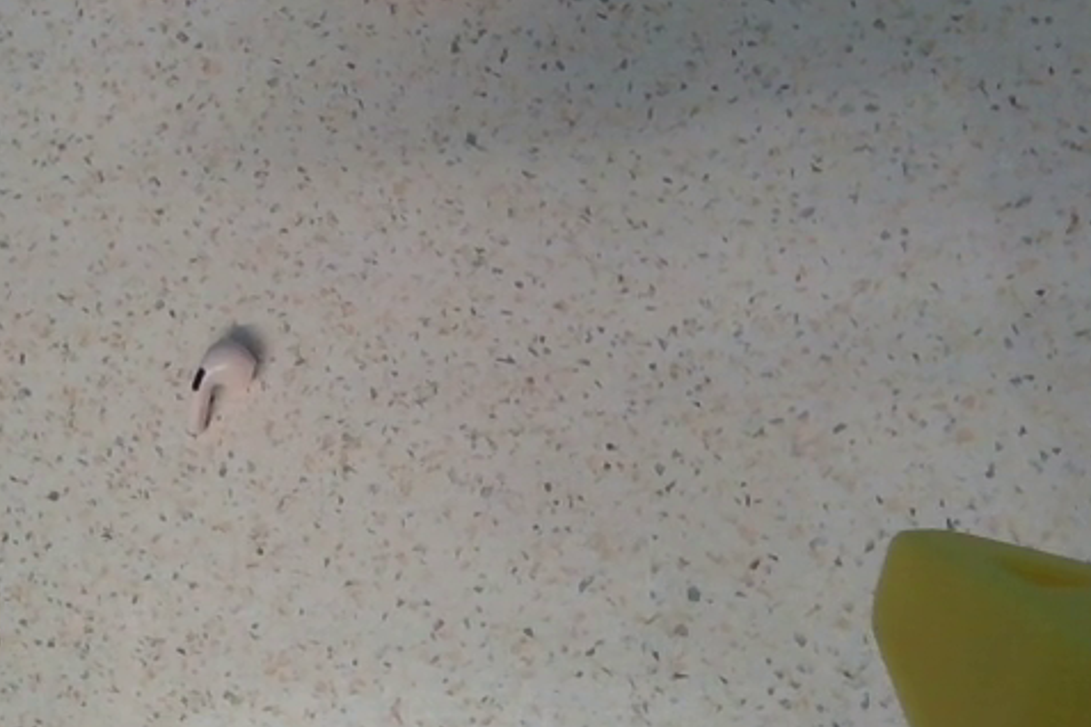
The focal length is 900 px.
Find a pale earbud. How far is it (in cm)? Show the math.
Pixel: (225, 371)
Edge pixels: (192, 404), (249, 347)
Size in the image = √((249 - 192)² + (404 - 347)²) = 81 px
Real size ≈ 2.4 cm
Distance = focal length × real size / size in the image = 900 × 2.4 / 81 = 26.7 cm
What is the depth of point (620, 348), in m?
0.26
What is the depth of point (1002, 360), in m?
0.23
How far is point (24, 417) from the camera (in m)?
0.30
